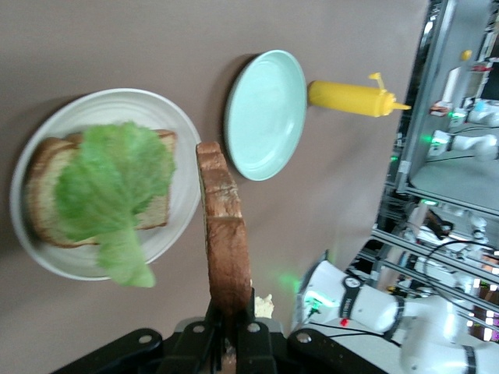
(1) The blue plate at x=266, y=109 is the goal; which way does the bread slice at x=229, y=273 move relative to the camera: farther or closer?
Solution: farther
(2) If someone slid the bread slice over to the blue plate at x=266, y=109, would it travel up or down in the frame?
Solution: up
(3) Is a finger opening of 3 cm wide enough for the bread slice?
Solution: yes
